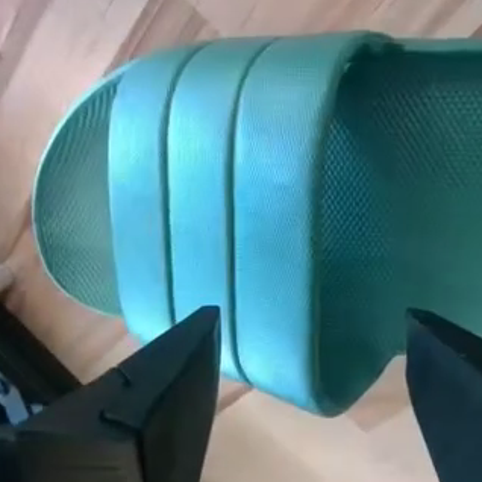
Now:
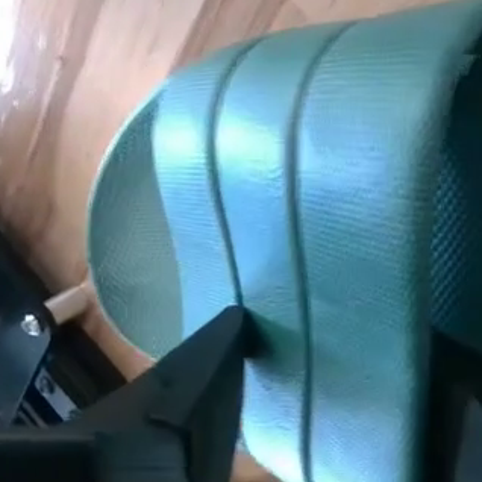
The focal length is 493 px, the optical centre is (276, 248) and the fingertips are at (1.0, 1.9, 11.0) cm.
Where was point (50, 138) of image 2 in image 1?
out of view
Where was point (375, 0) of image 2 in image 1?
[273, 28]
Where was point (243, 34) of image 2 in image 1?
[171, 44]
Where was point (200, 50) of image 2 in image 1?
[134, 55]
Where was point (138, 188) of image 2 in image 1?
[85, 162]
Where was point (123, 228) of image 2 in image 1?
[72, 197]
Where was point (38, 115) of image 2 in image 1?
out of view
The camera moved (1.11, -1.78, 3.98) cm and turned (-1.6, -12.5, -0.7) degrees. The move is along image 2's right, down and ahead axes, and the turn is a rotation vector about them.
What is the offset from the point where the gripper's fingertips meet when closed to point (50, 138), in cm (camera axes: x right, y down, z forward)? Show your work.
In image 1: out of view, so can't triangulate
Estimated depth ~ 19.7 cm
Right of the camera = (x - centre x) * depth / focal length = (50 - 276) * 19.7 / 493 = -9.0 cm
Down from the camera = (y - centre y) * depth / focal length = (138 - 248) * 19.7 / 493 = -4.4 cm
From the fingertips = (right, down, depth) - fingertips = (-9.0, -4.4, 19.7) - (1.0, 1.9, 11.0) = (-10.0, -6.3, 8.7) cm
If I closed now, would that point be between the fingertips? no
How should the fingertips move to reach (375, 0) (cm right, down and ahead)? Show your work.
In image 1: (273, 28)
Lens distortion: small, but the parallax is too slight for a reliable depth
Estimated depth ~ 11.6 cm
Right of the camera = (x - centre x) * depth / focal length = (375 - 276) * 11.6 / 493 = 2.3 cm
Down from the camera = (y - centre y) * depth / focal length = (0 - 248) * 11.6 / 493 = -5.8 cm
From the fingertips = (right, down, depth) - fingertips = (2.3, -5.8, 11.6) - (1.0, 1.9, 11.0) = (1.3, -7.7, 0.6) cm
If I closed now, would that point be between the fingertips? no
